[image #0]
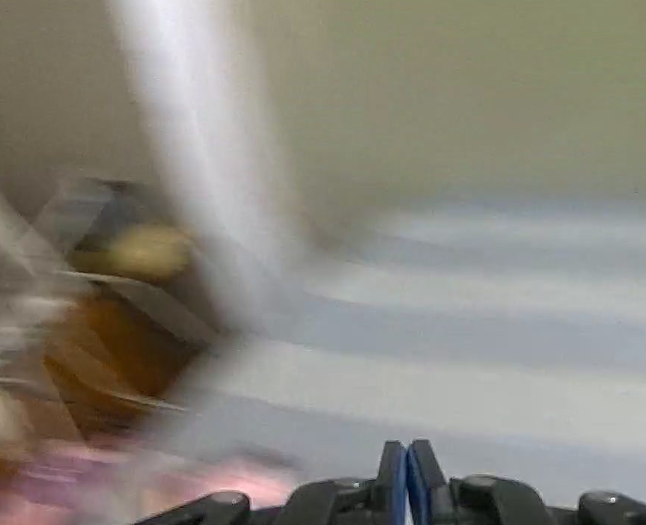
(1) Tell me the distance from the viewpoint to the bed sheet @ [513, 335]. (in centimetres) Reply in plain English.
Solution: In this image, the depth of the bed sheet @ [513, 335] is roughly 41.6 centimetres.
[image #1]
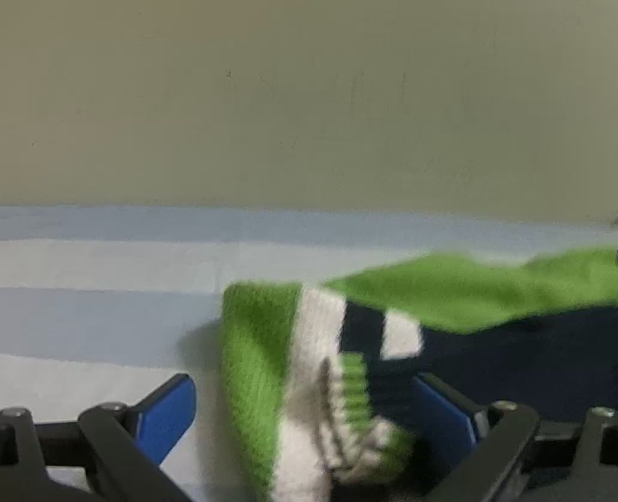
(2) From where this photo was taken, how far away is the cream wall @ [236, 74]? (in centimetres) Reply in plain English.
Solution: The cream wall @ [236, 74] has a depth from the camera of 33.6 centimetres.
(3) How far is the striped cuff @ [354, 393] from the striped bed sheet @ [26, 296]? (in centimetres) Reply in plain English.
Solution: Measured point to point, the striped cuff @ [354, 393] and the striped bed sheet @ [26, 296] are 23.1 centimetres apart.
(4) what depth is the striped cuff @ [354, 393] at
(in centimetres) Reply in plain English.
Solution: Relative to the camera, the striped cuff @ [354, 393] sits at a depth of 17.8 centimetres.
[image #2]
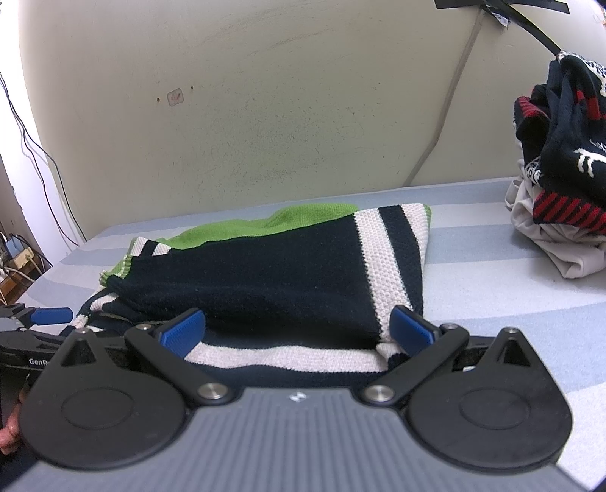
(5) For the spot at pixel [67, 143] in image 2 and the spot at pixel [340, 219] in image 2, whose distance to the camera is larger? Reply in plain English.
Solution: Between the spot at pixel [340, 219] in image 2 and the spot at pixel [67, 143] in image 2, the one that lies farther from the camera is the spot at pixel [67, 143] in image 2.
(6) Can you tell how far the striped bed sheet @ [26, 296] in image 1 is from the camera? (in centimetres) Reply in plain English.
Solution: The depth of the striped bed sheet @ [26, 296] in image 1 is 26.1 centimetres.
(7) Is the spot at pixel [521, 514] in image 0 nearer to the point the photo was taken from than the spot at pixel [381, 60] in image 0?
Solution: Yes.
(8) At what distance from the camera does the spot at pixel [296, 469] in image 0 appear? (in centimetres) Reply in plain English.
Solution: Measured from the camera, the spot at pixel [296, 469] in image 0 is 35.3 centimetres away.
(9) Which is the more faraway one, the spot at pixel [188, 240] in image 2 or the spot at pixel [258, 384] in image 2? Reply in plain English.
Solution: Checking the spot at pixel [188, 240] in image 2 against the spot at pixel [258, 384] in image 2, the farther from the camera turns out to be the spot at pixel [188, 240] in image 2.
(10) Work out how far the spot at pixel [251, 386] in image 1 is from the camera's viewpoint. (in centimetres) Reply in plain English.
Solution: Looking through the camera, the spot at pixel [251, 386] in image 1 is about 18.8 centimetres away.
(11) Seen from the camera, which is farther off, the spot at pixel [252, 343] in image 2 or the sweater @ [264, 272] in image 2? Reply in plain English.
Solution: Comparing how far the spot at pixel [252, 343] in image 2 and the sweater @ [264, 272] in image 2 are from the camera, the farther is the sweater @ [264, 272] in image 2.
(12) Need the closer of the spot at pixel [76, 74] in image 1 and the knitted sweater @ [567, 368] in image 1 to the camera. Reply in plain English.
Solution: Checking the spot at pixel [76, 74] in image 1 against the knitted sweater @ [567, 368] in image 1, the one with less depth is the knitted sweater @ [567, 368] in image 1.
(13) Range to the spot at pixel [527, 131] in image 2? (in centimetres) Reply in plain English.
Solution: The estimated depth of the spot at pixel [527, 131] in image 2 from the camera is 18.0 centimetres.
